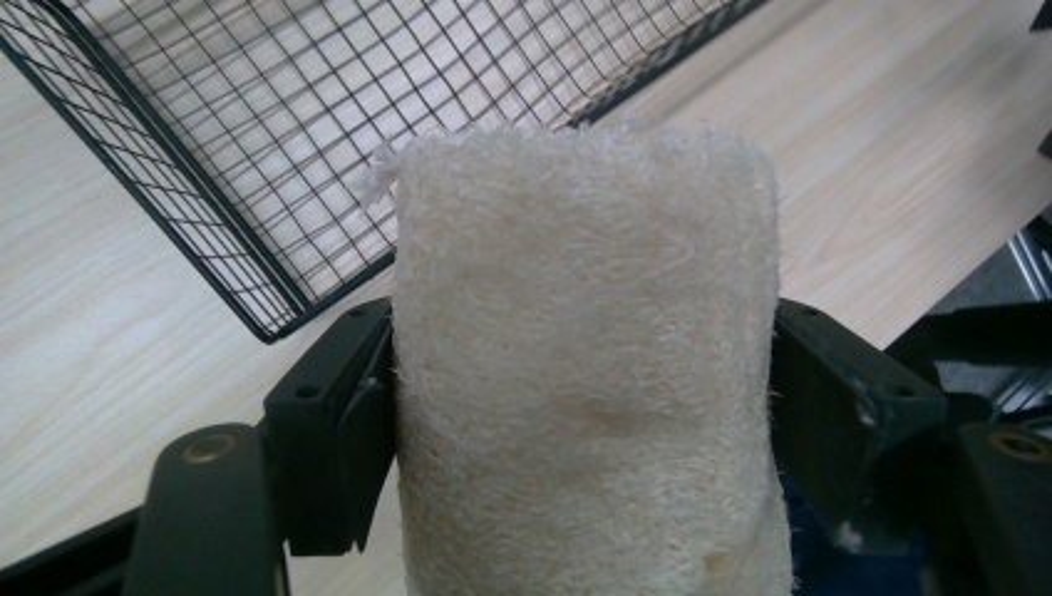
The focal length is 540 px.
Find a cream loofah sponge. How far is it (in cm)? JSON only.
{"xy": [586, 269], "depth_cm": 7.0}
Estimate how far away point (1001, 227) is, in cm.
33.6
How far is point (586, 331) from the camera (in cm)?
7.1
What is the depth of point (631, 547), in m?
0.072
